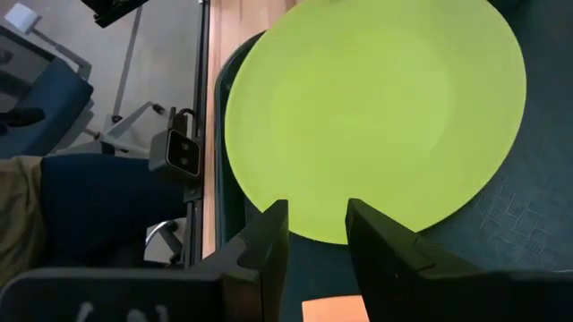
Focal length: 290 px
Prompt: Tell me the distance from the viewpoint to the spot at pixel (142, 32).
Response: 93.0 inches

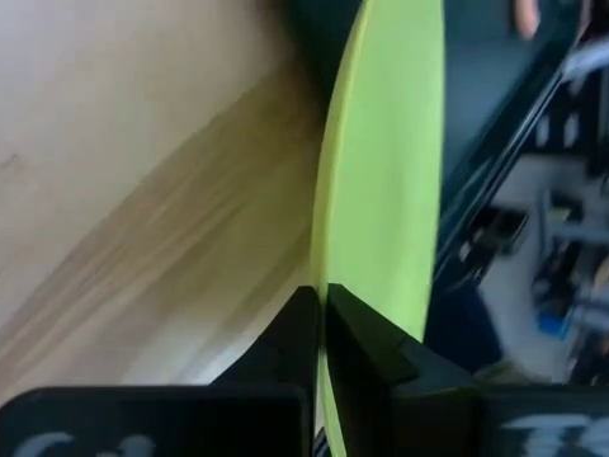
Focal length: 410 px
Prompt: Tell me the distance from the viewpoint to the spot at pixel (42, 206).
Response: 6.0 inches

